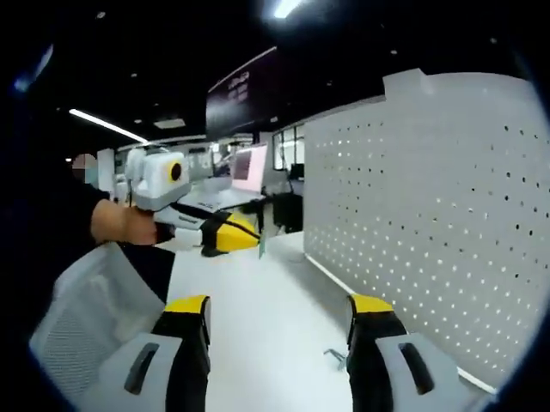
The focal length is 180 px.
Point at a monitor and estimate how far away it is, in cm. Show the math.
Pixel: (249, 163)
Opposite edges: (245, 189), (251, 146)
Size in the image = sqrt((251 - 245)^2 + (189 - 146)^2) = 43 px
Physical size ≈ 22.0 cm
Distance from the camera = focal length * physical size / size in the image = 180 * 22.0 / 43 = 92.1 cm
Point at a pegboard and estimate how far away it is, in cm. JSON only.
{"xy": [426, 197], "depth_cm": 18.3}
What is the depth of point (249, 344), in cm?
23.0
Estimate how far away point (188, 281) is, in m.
0.387
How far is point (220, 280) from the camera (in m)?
0.402
